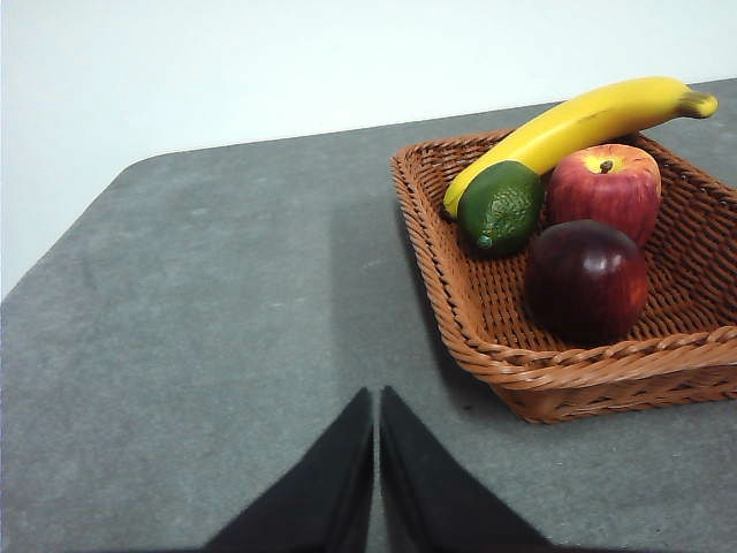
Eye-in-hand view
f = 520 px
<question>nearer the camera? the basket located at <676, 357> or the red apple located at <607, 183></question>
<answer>basket</answer>
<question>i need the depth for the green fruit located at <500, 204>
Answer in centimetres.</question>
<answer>34.8</answer>
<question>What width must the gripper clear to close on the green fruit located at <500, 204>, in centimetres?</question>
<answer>5.3</answer>
